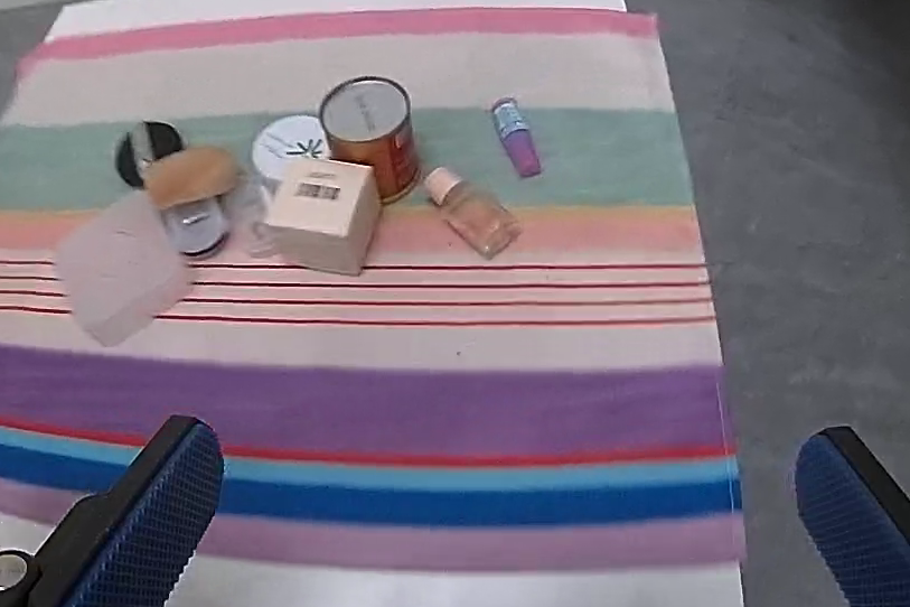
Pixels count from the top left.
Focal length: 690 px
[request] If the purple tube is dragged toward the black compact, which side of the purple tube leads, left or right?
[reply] left
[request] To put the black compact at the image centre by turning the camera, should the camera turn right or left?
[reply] left
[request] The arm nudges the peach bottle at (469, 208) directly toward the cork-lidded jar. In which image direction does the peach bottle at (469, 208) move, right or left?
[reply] left
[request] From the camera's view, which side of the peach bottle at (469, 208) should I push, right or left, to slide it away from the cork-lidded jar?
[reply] left
